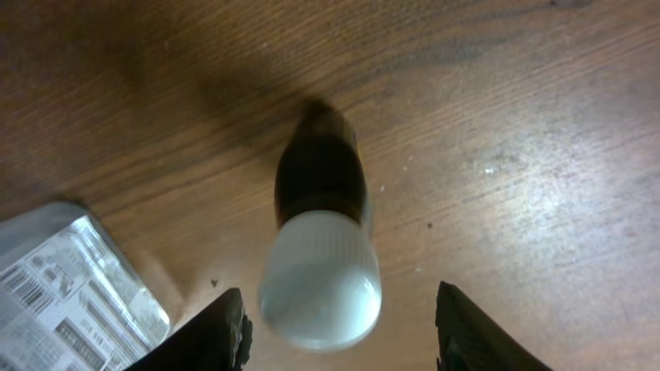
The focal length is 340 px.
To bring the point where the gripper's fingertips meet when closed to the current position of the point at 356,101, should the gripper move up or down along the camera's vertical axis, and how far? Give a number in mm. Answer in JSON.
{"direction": "up", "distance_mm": 77}

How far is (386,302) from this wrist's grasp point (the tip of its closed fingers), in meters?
0.14

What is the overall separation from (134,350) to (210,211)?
0.301 feet

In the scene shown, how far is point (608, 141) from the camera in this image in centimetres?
17.3

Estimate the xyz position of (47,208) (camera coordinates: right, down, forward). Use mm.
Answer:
(-156, 14, 185)

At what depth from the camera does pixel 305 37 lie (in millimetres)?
158

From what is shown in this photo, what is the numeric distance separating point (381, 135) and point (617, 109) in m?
0.12

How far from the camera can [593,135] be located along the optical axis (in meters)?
0.17

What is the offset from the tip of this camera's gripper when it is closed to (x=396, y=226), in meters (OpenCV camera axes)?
(0.041, -0.010, 0.102)

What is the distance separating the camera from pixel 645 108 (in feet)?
0.55

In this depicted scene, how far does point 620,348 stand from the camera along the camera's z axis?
0.758 ft

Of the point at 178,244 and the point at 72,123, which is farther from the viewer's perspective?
the point at 178,244

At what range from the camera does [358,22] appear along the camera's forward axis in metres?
0.15

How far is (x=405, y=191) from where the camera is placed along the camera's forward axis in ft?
0.62

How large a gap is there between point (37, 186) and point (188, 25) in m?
0.13

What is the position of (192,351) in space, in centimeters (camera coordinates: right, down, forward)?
(-2.6, 3.3, 6.4)

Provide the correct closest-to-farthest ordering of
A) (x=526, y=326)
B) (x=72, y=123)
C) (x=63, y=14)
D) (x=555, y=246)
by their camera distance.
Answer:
1. (x=63, y=14)
2. (x=72, y=123)
3. (x=555, y=246)
4. (x=526, y=326)

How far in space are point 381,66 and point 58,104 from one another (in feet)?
0.55

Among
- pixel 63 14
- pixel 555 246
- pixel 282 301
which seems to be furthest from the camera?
pixel 555 246

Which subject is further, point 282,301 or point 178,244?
point 178,244

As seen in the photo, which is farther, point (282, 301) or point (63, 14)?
point (63, 14)

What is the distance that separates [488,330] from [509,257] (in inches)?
6.26

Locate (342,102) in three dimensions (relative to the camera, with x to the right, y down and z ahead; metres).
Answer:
(0.008, -0.041, 0.169)

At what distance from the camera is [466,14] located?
0.15 metres

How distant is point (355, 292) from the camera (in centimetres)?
7.7

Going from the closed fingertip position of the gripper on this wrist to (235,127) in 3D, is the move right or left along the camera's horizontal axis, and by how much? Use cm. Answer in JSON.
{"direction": "left", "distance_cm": 4.8}
